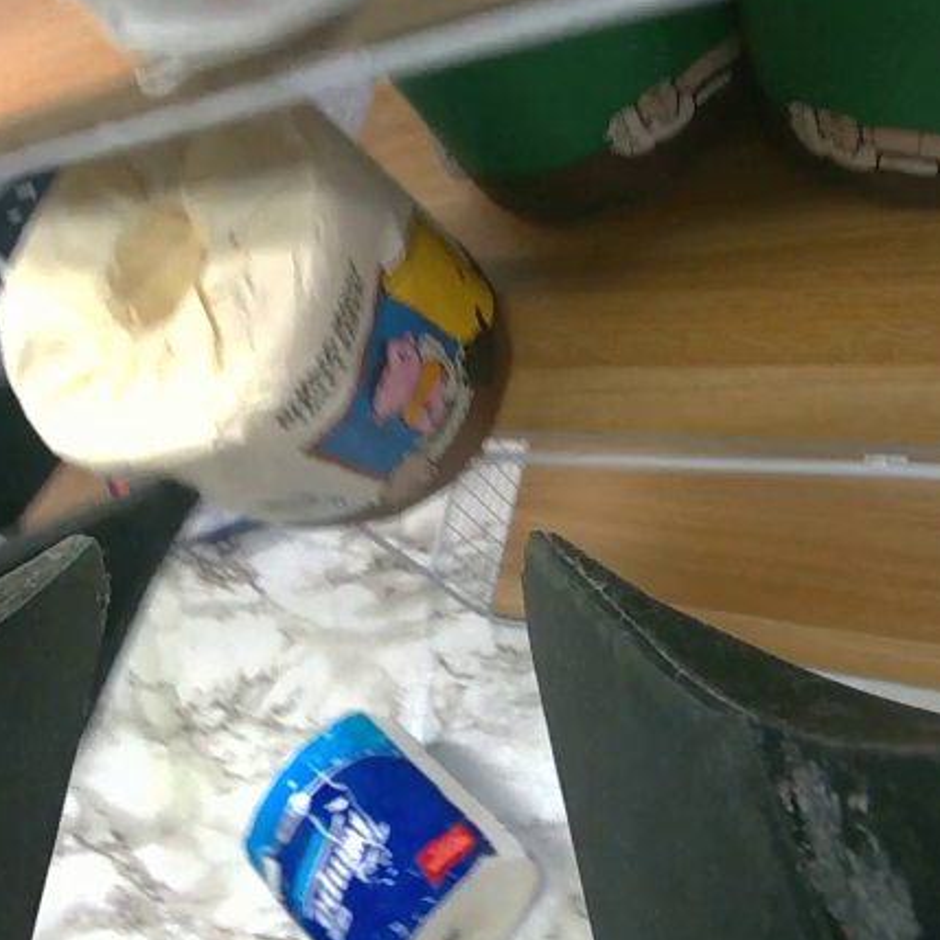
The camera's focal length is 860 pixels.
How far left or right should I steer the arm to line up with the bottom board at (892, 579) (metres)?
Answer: right 0.269
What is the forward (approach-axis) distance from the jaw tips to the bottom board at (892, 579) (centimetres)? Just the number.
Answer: 12.9
